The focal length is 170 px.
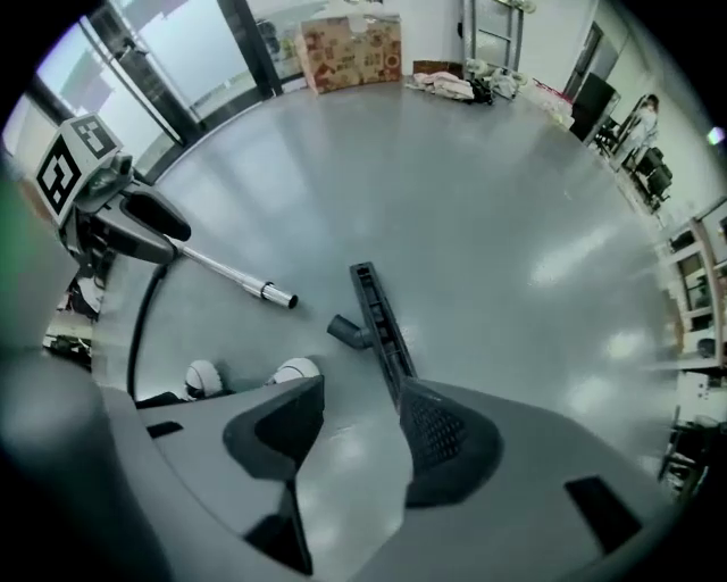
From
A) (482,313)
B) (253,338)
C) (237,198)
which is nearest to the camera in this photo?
(482,313)

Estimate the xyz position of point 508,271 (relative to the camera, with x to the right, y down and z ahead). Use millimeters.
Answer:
(323, -46, 314)

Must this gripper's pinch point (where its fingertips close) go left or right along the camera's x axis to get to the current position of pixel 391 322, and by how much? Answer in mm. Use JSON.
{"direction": "right", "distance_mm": 56}

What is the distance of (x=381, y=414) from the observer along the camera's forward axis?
277mm

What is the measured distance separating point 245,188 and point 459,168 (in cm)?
70.9

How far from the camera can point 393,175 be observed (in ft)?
1.38

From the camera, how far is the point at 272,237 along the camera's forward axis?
41.4 cm

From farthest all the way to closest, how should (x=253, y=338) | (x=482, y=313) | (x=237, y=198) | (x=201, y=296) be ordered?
1. (x=237, y=198)
2. (x=201, y=296)
3. (x=253, y=338)
4. (x=482, y=313)

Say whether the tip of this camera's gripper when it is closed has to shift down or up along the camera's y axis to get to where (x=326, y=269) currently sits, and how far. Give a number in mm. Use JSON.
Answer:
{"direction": "up", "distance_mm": 101}

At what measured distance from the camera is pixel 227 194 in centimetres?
50.4

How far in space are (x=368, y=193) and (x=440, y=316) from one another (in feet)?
1.13

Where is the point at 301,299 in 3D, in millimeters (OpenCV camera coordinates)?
(-129, 16, 357)

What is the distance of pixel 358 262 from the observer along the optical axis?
363 millimetres

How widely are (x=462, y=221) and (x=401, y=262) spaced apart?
0.19 meters

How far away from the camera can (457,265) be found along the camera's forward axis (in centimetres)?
33.3

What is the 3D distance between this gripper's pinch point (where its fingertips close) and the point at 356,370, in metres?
0.22

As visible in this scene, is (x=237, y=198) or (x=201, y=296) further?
(x=237, y=198)

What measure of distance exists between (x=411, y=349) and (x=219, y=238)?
0.63 meters

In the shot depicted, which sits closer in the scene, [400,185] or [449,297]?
[449,297]

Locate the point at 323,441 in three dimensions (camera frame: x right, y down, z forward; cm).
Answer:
(-7.7, 29.8, 27.5)

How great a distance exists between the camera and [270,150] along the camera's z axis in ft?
1.79

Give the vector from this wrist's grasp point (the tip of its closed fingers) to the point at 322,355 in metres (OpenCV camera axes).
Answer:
(-0.071, 0.071, 0.216)

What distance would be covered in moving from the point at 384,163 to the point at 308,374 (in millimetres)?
573

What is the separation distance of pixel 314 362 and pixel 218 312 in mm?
304

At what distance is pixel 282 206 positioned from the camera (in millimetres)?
439

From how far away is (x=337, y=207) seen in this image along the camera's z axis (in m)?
0.41

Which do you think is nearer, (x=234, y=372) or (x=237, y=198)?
(x=234, y=372)
